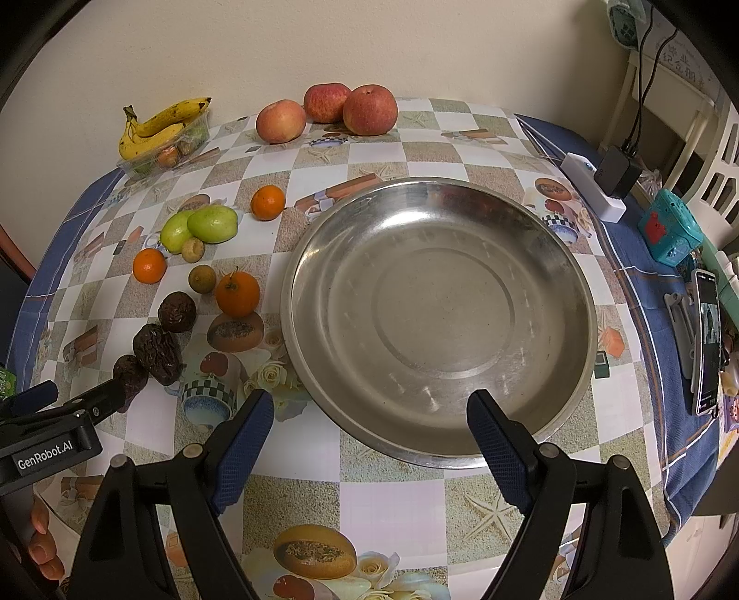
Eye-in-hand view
(1) Estimate the distance between the camera and the surface at (315,340). I need it in millimetres. Format: JSON
Solution: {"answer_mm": 187}
(2) What's the camera's distance to the checkered tablecloth at (369,156) in millimetres? Format: JSON
Solution: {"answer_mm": 297}
(3) distance camera the surface at (514,197)
I need it in millimetres. Format: JSON
Solution: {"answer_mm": 261}
(4) depth from camera for the steel bowl at (573,286)
I need it in millimetres. Format: JSON
Solution: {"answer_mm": 186}
(5) Find the distance between the surface at (592,357) and the camera. I need it in millimetres. Format: JSON
Solution: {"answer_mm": 151}
(6) Which is farther away in this picture, the surface at (314,277) or the surface at (231,498)? Format: JSON
Solution: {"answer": "surface at (314,277)"}
(7) Find which of the surface at (531,170) and the surface at (299,279) lies farther from the camera. Format: JSON
Solution: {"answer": "surface at (531,170)"}
(8) Find the real distance, not the image one, between the steel bowl at (573,286) and the checkered tablecloth at (369,156). I need it in millimetres. Format: JSON
Solution: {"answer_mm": 258}
